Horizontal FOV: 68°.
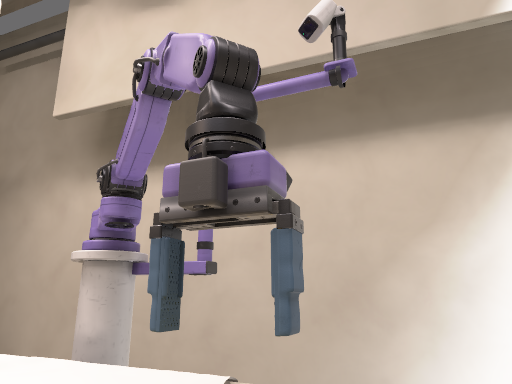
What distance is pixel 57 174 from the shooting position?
2.322 metres

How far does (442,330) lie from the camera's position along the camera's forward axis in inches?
53.53

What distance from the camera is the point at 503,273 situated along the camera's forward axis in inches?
52.33

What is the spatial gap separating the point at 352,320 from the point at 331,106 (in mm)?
925

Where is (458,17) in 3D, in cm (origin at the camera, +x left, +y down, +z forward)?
(-66.8, -57.6, 125.2)

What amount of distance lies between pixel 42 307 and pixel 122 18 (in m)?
1.616

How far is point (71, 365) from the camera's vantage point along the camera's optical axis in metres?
0.567

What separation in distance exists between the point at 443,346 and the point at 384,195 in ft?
1.928

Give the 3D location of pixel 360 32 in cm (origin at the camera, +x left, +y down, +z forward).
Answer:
(-37.9, -57.8, 137.6)

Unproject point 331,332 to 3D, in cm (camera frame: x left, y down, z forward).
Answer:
(-29.9, 55.6, 150.2)

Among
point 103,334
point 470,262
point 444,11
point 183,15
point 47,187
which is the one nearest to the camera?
point 103,334

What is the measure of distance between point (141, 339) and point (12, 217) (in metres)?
1.258

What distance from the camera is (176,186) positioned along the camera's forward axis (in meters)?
0.308

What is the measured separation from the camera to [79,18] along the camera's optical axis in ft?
6.676

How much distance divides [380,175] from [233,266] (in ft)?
2.486

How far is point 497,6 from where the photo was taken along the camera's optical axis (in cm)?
121.2

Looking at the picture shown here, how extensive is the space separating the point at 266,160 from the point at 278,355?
4.778 feet

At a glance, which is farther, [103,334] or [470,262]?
[470,262]

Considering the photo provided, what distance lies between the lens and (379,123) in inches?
63.93

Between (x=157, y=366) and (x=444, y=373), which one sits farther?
(x=157, y=366)

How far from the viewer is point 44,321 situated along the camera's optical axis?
82.22 inches

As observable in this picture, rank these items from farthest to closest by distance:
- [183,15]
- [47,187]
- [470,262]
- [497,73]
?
1. [47,187]
2. [183,15]
3. [497,73]
4. [470,262]
